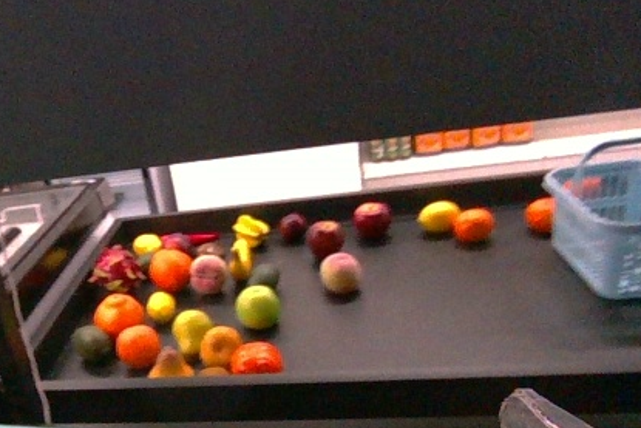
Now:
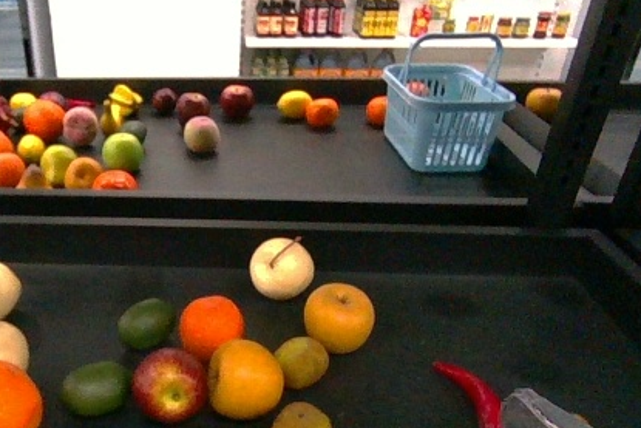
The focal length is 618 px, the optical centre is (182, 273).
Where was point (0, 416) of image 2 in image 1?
out of view
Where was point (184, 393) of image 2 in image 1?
out of view
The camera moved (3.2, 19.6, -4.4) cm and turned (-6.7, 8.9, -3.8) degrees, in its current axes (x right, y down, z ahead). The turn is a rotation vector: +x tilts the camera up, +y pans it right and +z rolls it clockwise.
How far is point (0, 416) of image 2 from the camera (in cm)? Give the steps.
Same point in image 1: out of view, so can't triangulate
Depth by eye ≈ 58.7 cm
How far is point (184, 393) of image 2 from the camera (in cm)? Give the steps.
Same point in image 1: out of view, so can't triangulate
Depth by eye ≈ 64.2 cm
